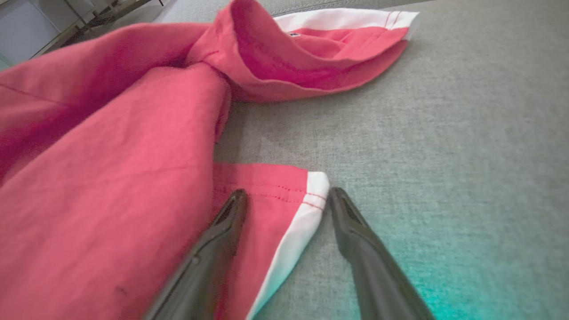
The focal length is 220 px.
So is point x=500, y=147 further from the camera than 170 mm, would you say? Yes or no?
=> no
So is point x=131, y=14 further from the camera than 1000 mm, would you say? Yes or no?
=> yes
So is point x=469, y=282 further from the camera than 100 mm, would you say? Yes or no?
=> no
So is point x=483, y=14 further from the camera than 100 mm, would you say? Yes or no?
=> yes
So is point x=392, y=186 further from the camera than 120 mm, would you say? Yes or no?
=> no
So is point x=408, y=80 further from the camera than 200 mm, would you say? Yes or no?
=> no
